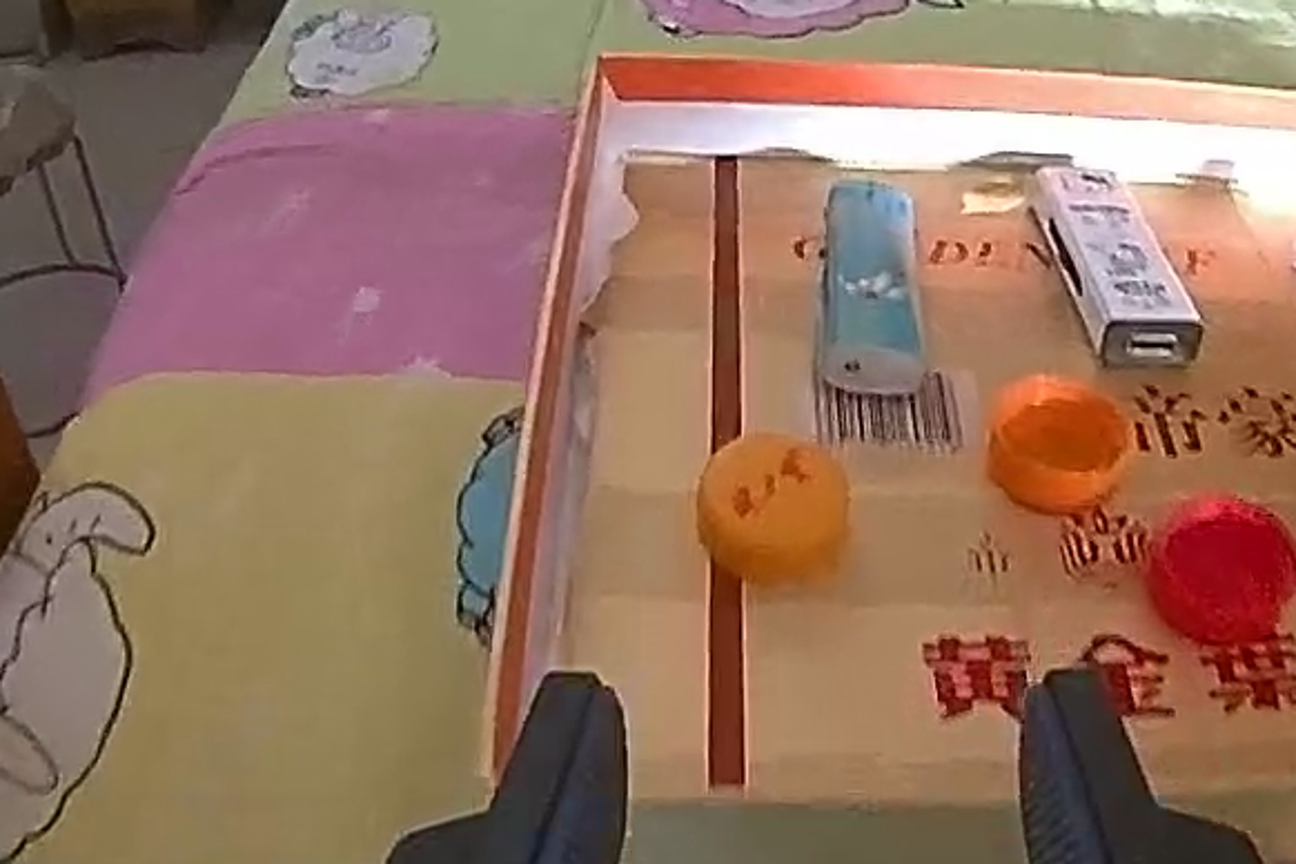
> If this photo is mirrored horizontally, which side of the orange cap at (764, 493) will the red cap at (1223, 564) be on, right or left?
Left
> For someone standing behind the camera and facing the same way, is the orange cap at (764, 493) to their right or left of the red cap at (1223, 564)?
Left
